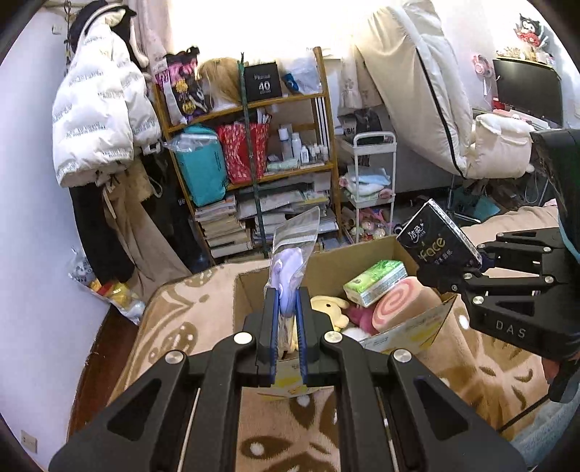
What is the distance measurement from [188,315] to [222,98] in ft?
2.868

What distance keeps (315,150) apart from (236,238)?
58.4 cm

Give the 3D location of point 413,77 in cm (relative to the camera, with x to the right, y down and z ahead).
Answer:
(42.4, -53.2, 52.0)

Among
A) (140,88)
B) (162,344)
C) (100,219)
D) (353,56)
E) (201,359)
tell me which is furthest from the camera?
(353,56)

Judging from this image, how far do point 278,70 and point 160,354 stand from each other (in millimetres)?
1051

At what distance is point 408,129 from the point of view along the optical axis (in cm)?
74.8

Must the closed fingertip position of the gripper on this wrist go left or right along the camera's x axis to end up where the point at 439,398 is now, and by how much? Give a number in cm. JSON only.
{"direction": "right", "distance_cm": 4.7}

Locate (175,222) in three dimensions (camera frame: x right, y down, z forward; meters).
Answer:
(-0.581, -0.075, 1.065)

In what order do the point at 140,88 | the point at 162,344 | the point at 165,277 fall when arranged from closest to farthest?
the point at 162,344 → the point at 140,88 → the point at 165,277

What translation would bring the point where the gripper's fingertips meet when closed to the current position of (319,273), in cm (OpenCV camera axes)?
(4.6, 1.9, 18.4)

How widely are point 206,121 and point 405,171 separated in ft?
4.166

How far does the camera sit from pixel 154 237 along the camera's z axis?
92.3cm

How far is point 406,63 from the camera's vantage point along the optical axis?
0.503 meters

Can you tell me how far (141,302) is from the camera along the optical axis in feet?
2.956

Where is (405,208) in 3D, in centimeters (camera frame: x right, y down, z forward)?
(76.3, -18.1, 129.3)

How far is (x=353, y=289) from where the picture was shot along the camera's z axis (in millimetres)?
282

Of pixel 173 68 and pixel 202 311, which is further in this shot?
pixel 173 68

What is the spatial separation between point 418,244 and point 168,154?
1.149 meters

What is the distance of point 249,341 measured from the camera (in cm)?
7.6

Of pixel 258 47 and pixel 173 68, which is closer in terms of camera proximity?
pixel 173 68

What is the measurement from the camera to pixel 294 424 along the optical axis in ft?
0.673

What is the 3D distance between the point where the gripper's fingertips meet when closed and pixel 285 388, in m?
0.153

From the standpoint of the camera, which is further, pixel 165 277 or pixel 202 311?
pixel 165 277

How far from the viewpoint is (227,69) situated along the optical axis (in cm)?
73.1

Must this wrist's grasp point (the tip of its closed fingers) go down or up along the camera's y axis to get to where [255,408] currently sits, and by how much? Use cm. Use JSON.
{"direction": "down", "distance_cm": 18.9}

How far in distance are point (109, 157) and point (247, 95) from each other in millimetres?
596

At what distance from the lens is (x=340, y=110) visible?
1.026 m
